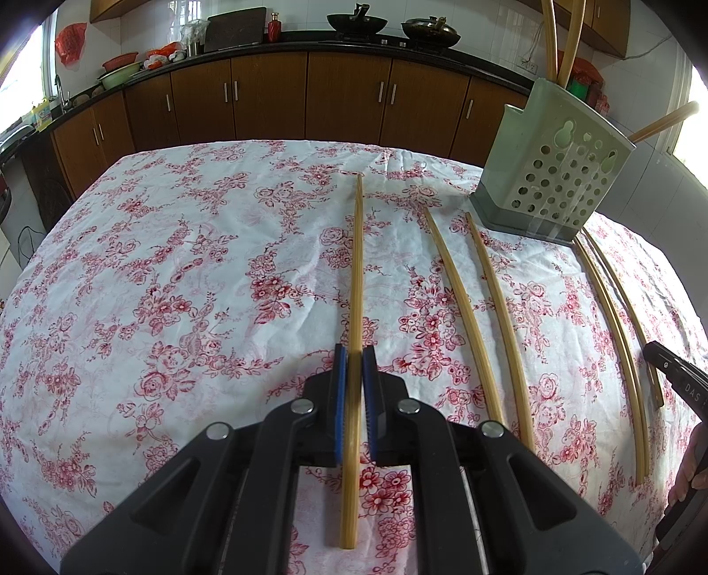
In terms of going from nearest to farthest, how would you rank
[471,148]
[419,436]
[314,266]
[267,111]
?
[419,436]
[314,266]
[267,111]
[471,148]

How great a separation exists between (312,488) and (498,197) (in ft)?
0.787

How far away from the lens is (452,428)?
70 millimetres

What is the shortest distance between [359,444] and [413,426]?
5.0cm

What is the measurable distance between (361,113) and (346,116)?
0.075 metres

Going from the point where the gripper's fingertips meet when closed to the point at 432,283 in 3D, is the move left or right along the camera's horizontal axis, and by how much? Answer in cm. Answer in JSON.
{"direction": "right", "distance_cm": 5.1}

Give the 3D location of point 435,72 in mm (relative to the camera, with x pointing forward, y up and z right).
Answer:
(902, 984, 378)

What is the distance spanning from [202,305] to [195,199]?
0.120 m

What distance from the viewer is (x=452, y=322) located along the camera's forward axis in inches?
5.90

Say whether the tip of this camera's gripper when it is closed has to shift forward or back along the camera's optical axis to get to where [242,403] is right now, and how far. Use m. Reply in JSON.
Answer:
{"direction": "back", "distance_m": 0.021}

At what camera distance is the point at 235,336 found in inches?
5.13

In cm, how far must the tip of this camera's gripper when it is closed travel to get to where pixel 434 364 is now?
4.3

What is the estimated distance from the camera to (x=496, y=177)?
0.200 m

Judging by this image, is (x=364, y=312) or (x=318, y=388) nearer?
(x=318, y=388)

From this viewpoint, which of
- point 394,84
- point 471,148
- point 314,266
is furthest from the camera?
point 471,148

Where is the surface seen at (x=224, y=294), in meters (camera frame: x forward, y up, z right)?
(0.145, -0.003, -0.074)

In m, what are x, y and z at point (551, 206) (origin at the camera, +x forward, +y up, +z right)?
(0.192, 0.075, 0.183)

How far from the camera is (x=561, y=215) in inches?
7.81

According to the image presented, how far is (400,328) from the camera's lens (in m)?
0.144

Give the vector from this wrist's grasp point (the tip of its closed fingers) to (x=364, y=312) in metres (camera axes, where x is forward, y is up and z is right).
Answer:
(0.018, 0.022, 0.007)

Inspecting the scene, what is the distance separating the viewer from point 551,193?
181 mm

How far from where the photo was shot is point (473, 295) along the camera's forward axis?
0.541 feet

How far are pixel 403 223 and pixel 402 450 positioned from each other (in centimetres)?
17.1

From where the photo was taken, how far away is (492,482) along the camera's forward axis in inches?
1.80

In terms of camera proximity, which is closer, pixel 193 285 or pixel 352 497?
pixel 352 497

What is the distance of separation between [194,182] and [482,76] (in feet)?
4.417

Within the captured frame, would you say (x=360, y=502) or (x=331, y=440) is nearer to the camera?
(x=331, y=440)
